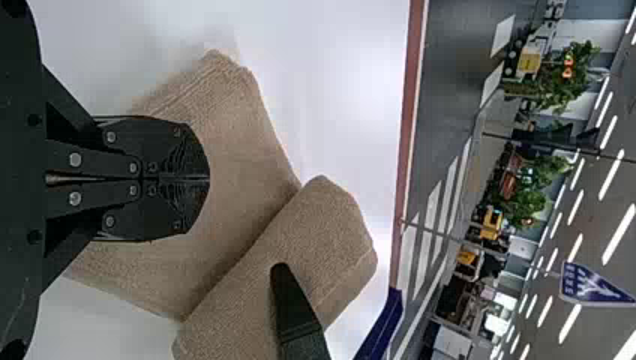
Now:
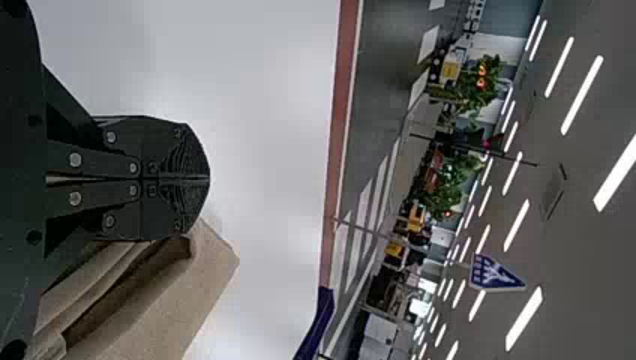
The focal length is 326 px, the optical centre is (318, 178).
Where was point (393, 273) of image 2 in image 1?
[466, 284]
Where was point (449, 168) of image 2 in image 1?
[529, 171]
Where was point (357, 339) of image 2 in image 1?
[427, 352]
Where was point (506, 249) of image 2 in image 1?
[605, 262]
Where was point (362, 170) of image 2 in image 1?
[430, 170]
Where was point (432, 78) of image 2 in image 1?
[508, 73]
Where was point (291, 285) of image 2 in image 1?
hidden
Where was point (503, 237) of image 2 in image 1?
[600, 248]
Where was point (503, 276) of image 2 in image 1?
[604, 289]
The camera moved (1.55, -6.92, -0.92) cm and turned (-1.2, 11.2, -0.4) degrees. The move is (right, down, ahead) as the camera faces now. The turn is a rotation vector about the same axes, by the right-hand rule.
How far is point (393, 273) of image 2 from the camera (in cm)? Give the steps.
Same point in image 1: (466, 284)
Lens distortion: small
Corrected for the turn = (466, 284) rotated by (1.2, -11.2, 0.4) degrees = (393, 271)
Disparity in y = 271 − 273 = -2 px, too small to triangulate
Estimated depth ≈ 930.7 cm
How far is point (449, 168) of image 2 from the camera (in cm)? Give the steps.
Same point in image 1: (529, 171)
Lens distortion: small
Corrected for the turn = (529, 171) rotated by (1.2, -11.2, 0.4) degrees = (448, 166)
Disparity in y = 166 − 168 = -2 px, too small to triangulate
Estimated depth ≈ 1115.1 cm
